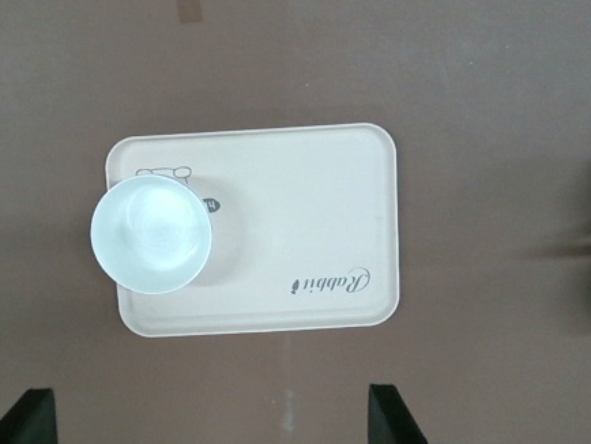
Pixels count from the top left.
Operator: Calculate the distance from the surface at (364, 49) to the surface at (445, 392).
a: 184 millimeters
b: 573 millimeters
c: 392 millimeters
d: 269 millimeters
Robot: c: 392 millimeters
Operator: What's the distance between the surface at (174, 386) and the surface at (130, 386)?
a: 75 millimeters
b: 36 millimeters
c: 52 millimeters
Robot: c: 52 millimeters
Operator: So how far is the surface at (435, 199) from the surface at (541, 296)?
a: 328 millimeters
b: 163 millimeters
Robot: b: 163 millimeters
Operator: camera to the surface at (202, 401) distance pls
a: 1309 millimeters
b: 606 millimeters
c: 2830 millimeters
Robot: b: 606 millimeters
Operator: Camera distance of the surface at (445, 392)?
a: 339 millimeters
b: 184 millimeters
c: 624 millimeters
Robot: c: 624 millimeters
